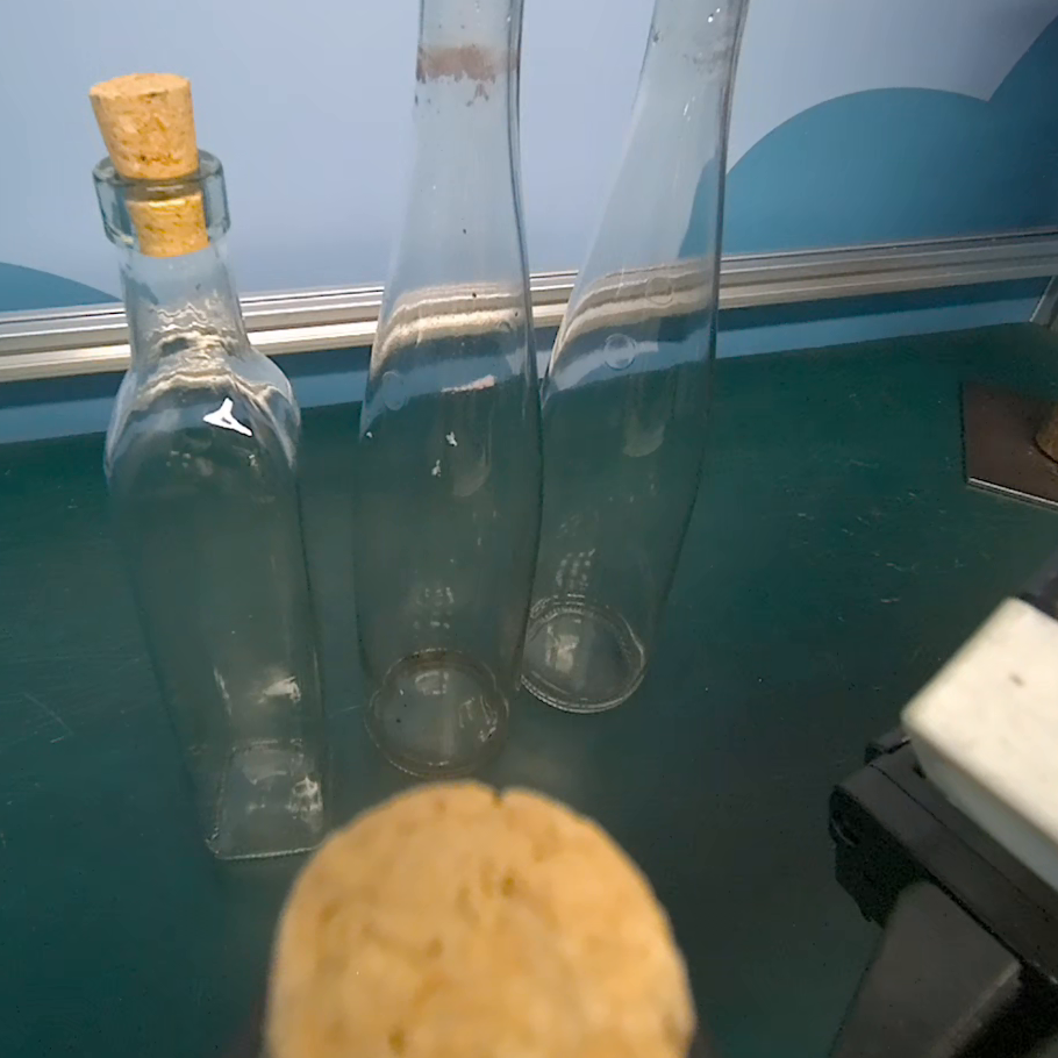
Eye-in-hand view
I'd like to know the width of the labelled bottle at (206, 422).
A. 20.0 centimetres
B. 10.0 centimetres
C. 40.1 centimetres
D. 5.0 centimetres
D
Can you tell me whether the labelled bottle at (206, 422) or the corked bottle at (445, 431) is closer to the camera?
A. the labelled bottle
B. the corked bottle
A
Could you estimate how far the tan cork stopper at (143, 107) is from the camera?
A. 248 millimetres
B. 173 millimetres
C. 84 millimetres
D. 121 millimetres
B
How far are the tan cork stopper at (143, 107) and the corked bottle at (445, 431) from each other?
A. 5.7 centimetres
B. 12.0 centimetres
B
